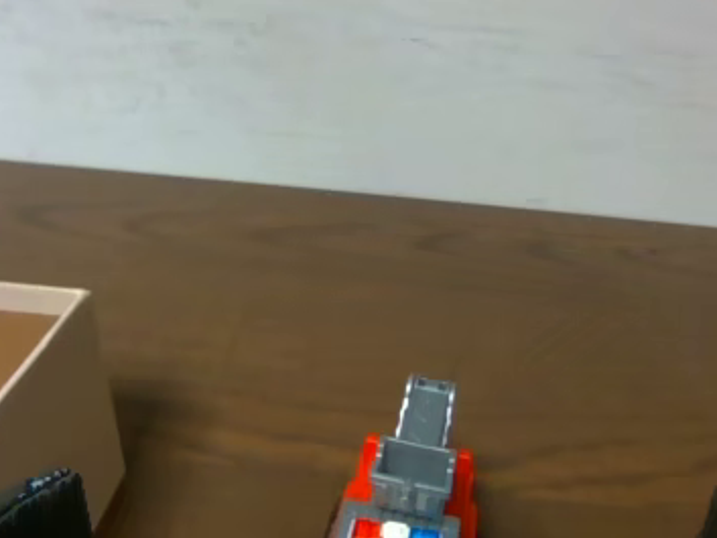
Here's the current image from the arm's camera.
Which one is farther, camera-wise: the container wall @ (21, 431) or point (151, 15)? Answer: Point (151, 15).
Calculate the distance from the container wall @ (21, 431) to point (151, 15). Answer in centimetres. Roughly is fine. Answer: Approx. 42cm.
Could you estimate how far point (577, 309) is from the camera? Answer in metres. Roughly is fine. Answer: Approx. 0.46m.
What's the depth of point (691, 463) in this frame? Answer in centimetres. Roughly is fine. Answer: Approx. 34cm.
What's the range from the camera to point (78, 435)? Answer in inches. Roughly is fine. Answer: Approx. 11in.
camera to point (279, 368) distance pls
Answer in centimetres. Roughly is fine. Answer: Approx. 39cm.
